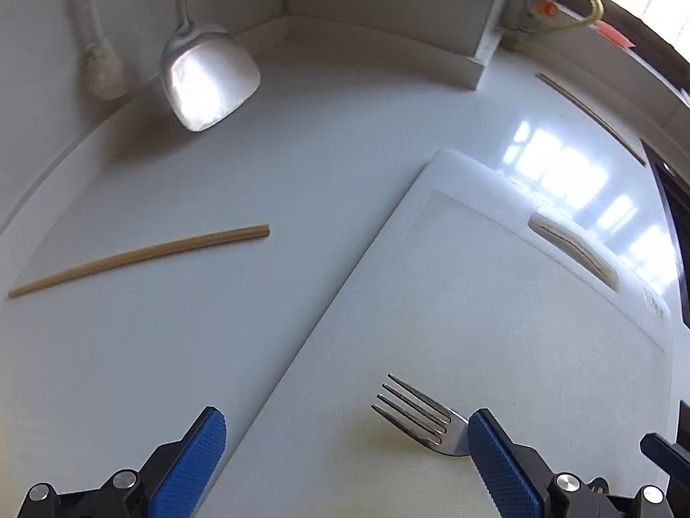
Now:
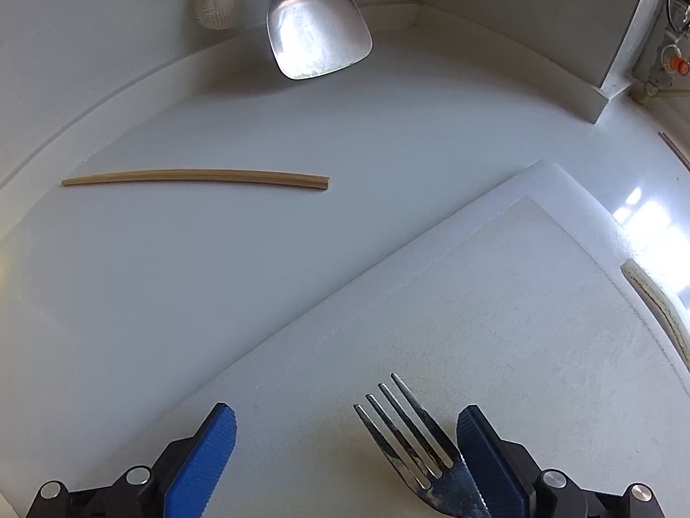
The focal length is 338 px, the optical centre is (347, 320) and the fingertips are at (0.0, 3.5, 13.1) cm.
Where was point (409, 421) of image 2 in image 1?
[410, 403]
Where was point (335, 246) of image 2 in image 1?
[295, 285]
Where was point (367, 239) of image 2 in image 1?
[319, 270]
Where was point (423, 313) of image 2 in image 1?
[387, 319]
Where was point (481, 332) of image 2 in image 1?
[434, 317]
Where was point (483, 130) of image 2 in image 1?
[381, 133]
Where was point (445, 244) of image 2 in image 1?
[383, 256]
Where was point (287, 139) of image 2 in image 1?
[215, 194]
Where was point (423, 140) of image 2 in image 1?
[333, 160]
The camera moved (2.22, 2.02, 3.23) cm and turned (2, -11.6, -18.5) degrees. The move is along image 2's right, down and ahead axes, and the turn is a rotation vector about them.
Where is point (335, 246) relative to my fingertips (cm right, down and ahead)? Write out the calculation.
Same point in image 1: (295, 285)
Lens distortion: small
Without the rotation = (295, 285) rotated by (-2, 11.6, 18.5) degrees = (374, 293)
Shift in y = 293 - 246 = 47 px
Pixels from centre = 293 - 320 = -27 px
Depth = (focal length * move down - pixels from centre * move ahead) / shift = (338 * 2.02 - (-27) * 3.23) / 47 = (682.76 - (-87.21)) / 47 = 769.97 / 47 = 16.4 cm
Right of the camera = (x - centre x) * depth / focal length = (335 - 347) * 16.4 / 338 = -0.6 cm
Down from the camera = (y - centre y) * depth / focal length = (246 - 320) * 16.4 / 338 = -3.6 cm
From the fingertips = (right, down, depth) - fingertips = (-0.6, -3.6, 16.4) - (0.0, 3.5, 13.1) = (-0.6, -7.1, 3.3) cm
If I closed now, would that point be between the fingertips? no
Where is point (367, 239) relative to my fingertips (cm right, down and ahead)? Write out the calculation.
Same point in image 1: (319, 270)
Lens distortion: small
Without the rotation = (319, 270) rotated by (-2, 11.6, 18.5) degrees = (402, 286)
Shift in y = 286 - 239 = 47 px
Pixels from centre = 286 - 320 = -34 px
Depth = (focal length * move down - pixels from centre * move ahead) / shift = (338 * 2.02 - (-34) * 3.23) / 47 = (682.76 - (-109.82)) / 47 = 792.58 / 47 = 16.9 cm
Right of the camera = (x - centre x) * depth / focal length = (367 - 347) * 16.9 / 338 = 1.0 cm
Down from the camera = (y - centre y) * depth / focal length = (239 - 320) * 16.9 / 338 = -4.0 cm
From the fingertips = (right, down, depth) - fingertips = (1.0, -4.0, 16.9) - (0.0, 3.5, 13.1) = (1.0, -7.5, 3.8) cm
If I closed now, would that point be between the fingertips? no
